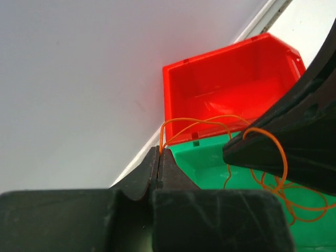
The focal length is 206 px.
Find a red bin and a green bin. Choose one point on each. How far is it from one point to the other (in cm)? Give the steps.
Red bin: at (231, 94), depth ~ 31.0 cm
Green bin: at (297, 211), depth ~ 22.0 cm
Offset across the image ~ 14.8 cm
Depth offset = 31.0 - 22.0 = 9.0 cm
Straight-line distance = sqrt(offset across the image**2 + depth offset**2) = sqrt(14.8**2 + 9.0**2) = 17.3 cm
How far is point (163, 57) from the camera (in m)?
0.272
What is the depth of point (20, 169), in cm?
21.1
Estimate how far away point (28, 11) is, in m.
0.151
